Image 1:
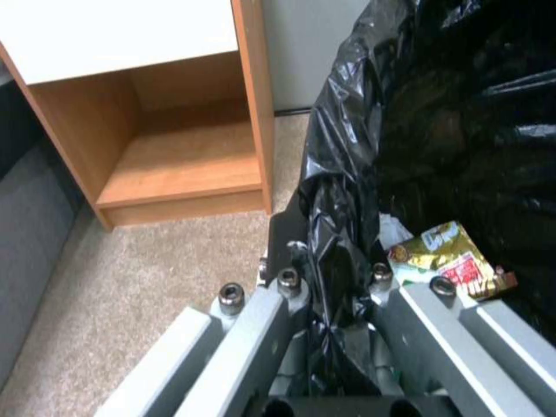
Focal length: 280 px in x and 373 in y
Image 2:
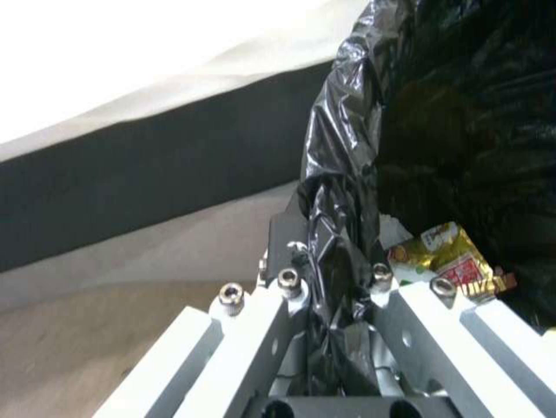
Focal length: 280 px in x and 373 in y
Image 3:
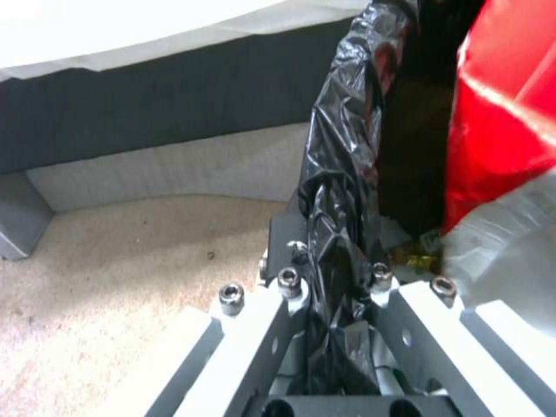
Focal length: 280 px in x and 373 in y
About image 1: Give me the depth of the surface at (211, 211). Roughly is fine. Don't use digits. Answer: sixty-four centimetres
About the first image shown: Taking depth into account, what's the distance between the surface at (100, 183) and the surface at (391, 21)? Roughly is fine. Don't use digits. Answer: sixty-eight centimetres
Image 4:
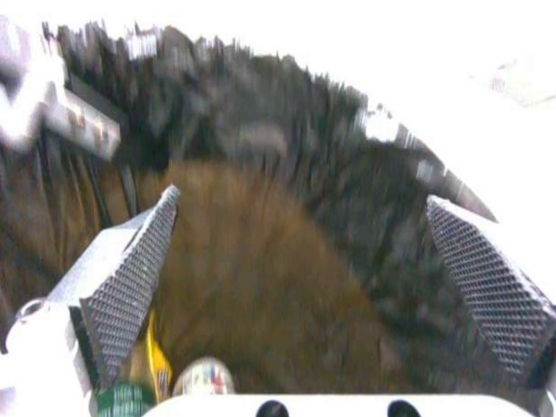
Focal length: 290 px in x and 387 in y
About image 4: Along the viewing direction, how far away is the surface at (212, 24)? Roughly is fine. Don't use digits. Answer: thirty-one centimetres
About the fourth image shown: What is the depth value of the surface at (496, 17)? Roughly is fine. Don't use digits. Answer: thirty-seven centimetres
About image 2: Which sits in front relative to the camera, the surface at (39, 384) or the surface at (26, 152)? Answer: the surface at (26, 152)
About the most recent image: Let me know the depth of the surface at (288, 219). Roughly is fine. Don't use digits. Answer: thirty-nine centimetres
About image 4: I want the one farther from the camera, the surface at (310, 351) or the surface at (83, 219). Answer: the surface at (310, 351)
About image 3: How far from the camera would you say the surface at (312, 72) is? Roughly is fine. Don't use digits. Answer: forty-four centimetres
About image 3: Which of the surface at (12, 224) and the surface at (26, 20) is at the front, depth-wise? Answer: the surface at (26, 20)
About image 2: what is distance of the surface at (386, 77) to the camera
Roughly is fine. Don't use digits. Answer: twelve centimetres
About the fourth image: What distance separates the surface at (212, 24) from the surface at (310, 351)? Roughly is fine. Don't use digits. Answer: thirty-three centimetres
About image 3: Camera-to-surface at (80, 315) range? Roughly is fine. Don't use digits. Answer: fifty-seven centimetres
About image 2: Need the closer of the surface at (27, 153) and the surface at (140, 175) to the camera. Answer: the surface at (27, 153)
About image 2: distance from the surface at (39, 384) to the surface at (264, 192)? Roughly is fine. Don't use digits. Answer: forty-seven centimetres
